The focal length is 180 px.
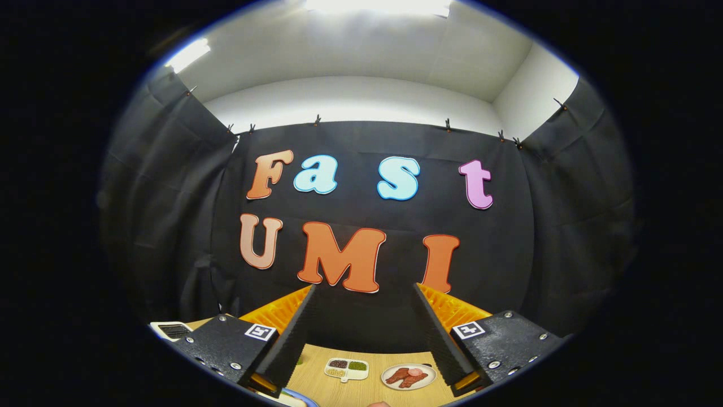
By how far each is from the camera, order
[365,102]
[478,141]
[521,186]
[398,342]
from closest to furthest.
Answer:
[398,342] < [521,186] < [478,141] < [365,102]

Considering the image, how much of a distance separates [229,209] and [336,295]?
0.92 m

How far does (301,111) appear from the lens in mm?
1440

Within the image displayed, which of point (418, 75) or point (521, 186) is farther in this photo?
point (418, 75)

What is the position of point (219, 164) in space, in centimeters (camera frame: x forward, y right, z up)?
(104.2, -112.0, 40.7)

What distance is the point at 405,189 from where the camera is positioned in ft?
2.65

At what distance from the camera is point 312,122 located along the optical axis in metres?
1.12

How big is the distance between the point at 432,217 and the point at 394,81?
73.61 inches

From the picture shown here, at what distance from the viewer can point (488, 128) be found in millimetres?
1391

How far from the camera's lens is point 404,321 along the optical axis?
2.063 ft

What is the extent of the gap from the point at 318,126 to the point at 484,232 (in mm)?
1197

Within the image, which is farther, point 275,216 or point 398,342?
point 275,216

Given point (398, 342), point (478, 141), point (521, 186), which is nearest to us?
point (398, 342)

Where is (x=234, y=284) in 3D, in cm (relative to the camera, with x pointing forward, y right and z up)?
(89.6, -86.4, -55.7)

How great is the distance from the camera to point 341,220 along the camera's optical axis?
807 mm

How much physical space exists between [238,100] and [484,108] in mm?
3103

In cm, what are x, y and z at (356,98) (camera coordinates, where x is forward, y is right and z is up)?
(147.8, -9.7, 123.8)

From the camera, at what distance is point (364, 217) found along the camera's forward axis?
794 mm

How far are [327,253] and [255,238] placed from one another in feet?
1.50

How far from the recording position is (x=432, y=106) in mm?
1463

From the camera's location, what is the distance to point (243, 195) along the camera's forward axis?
39.39 inches

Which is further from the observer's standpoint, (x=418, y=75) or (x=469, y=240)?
(x=418, y=75)

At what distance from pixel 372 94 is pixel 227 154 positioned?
1.48 metres
